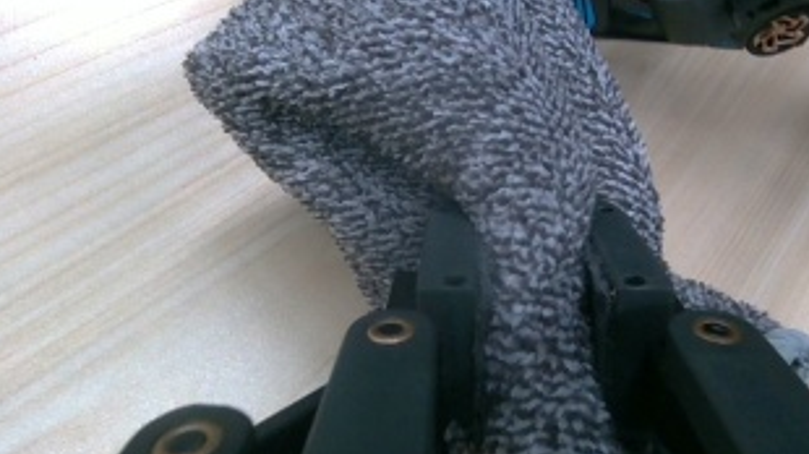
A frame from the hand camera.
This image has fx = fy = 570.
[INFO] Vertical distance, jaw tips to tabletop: 2 inches.
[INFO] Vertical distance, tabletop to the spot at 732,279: 0 inches.
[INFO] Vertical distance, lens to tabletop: 6 inches.
